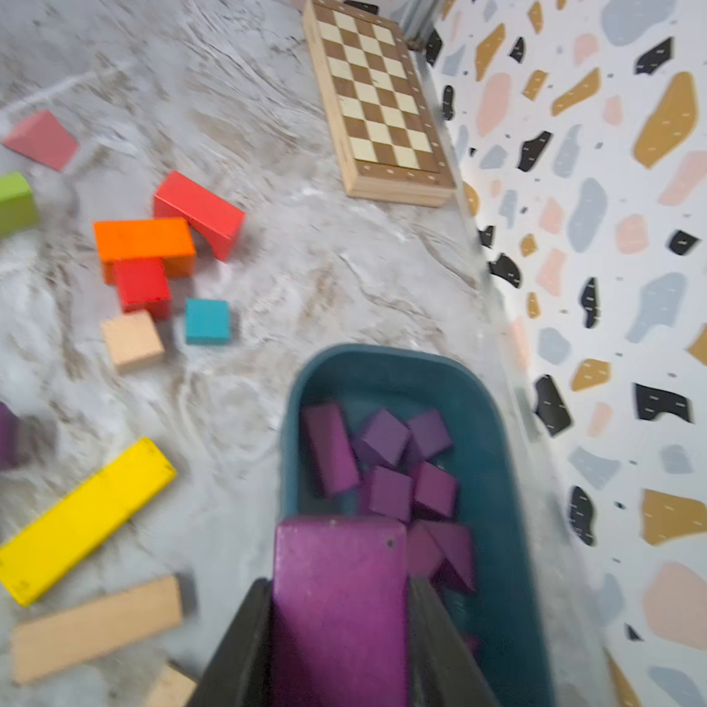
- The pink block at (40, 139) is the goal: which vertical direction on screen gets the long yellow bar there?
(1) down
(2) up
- (2) up
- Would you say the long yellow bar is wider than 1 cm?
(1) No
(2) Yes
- (2) Yes
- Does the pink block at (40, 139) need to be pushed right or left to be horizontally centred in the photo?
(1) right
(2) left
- (1) right
